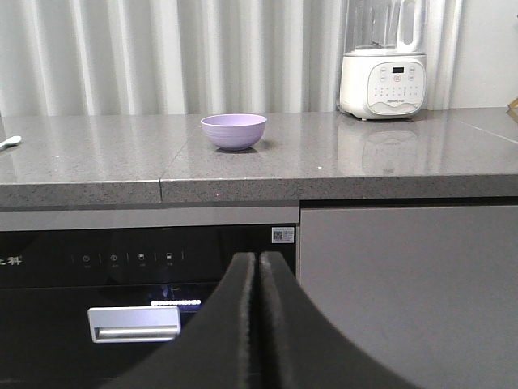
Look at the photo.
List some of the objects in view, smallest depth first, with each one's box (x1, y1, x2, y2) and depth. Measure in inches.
- black built-in appliance: [0, 224, 295, 389], 27.8 in
- purple bowl: [201, 113, 267, 151], 29.6 in
- white blender: [338, 0, 427, 119], 39.2 in

